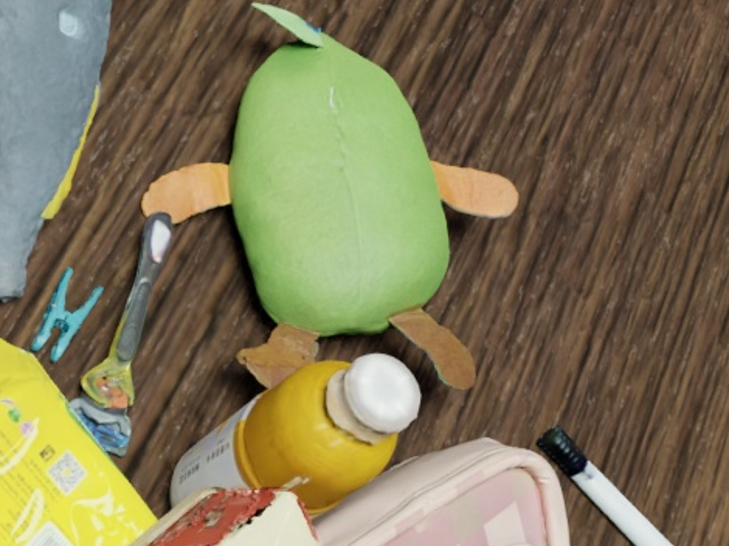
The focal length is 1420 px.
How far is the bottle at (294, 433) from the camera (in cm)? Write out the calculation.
Edges: (170, 505), (390, 355)
Actual size ≈ 13.4 cm
Size in the image = √((390 − 170)² + (505 − 355)²) = 266 px
Depth = focal length × actual size ÷ size in the image = 1420 × 13.4 ÷ 266 = 71.5 cm
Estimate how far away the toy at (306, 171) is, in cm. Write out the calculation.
Edges: (145, 193), (474, 383)
Actual size ≈ 22.4 cm
Size in the image = √((474 − 145)² + (383 − 193)²) = 380 px
Depth = focal length × actual size ÷ size in the image = 1420 × 22.4 ÷ 380 = 83.7 cm
